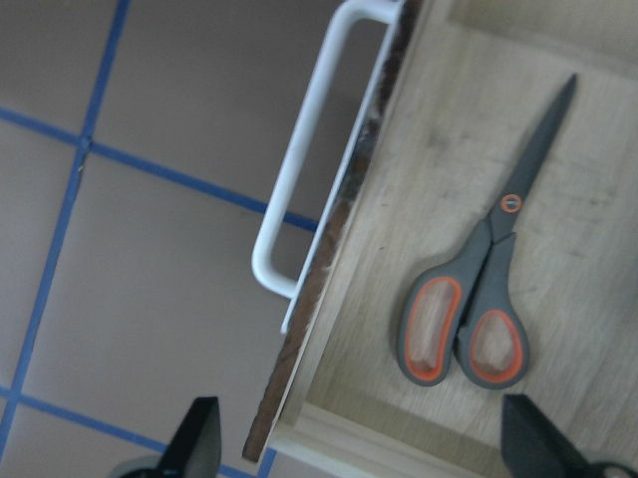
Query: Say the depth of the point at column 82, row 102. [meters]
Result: 0.424 m.
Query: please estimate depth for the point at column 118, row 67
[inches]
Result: 16.5 in.
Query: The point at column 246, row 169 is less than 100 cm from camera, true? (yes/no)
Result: Yes.
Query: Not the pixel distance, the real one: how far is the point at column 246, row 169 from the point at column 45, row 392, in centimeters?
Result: 29.5 cm.
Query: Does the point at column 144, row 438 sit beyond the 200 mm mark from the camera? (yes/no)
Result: Yes.
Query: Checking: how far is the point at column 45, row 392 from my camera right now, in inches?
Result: 17.6 in.
